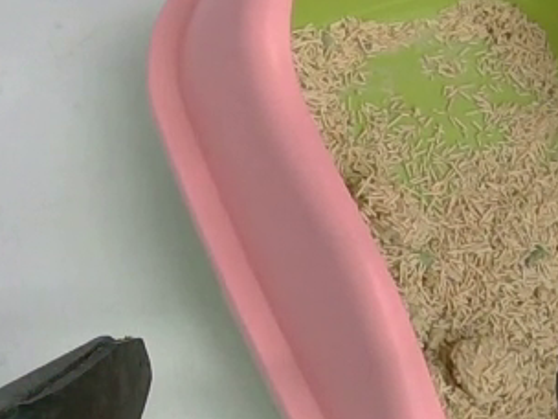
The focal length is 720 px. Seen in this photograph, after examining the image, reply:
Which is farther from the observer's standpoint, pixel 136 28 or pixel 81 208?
pixel 136 28

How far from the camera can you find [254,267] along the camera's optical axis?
0.267 meters

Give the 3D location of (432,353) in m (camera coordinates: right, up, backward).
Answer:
(0.076, -0.072, -0.348)

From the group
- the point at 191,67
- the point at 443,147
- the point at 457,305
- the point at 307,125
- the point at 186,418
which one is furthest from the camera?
the point at 443,147

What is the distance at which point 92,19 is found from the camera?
38.0 cm

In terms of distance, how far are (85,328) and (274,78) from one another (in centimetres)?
16.6

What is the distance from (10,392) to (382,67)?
0.327 metres

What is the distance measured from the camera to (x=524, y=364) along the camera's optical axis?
1.165 ft

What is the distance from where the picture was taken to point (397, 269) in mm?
364

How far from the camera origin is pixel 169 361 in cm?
34.0

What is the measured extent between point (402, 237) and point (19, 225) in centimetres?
18.7

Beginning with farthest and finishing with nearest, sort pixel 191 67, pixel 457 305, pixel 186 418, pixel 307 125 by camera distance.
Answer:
pixel 457 305 → pixel 186 418 → pixel 191 67 → pixel 307 125

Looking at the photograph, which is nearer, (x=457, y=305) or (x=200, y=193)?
(x=200, y=193)

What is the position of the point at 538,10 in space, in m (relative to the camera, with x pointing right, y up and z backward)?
(0.154, 0.118, -0.424)

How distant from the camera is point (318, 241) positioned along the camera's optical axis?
0.230 meters

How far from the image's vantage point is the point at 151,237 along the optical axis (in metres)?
0.355

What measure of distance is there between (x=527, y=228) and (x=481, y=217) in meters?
0.028

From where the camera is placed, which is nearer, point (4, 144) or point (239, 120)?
point (239, 120)

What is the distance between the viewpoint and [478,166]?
1.312 ft

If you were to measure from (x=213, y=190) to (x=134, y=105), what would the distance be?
0.119m

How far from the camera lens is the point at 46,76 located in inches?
14.45

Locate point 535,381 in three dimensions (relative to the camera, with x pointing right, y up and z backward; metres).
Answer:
(0.132, -0.088, -0.355)

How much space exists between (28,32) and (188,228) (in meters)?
0.124
